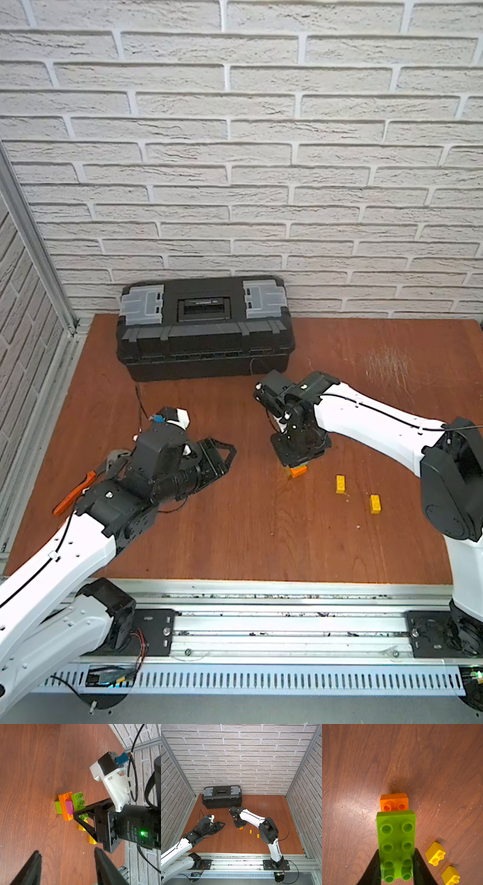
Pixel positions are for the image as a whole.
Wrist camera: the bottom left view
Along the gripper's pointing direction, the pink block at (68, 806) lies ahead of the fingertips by 6.5 in.
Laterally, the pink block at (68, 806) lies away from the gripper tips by 0.1 in to the left.
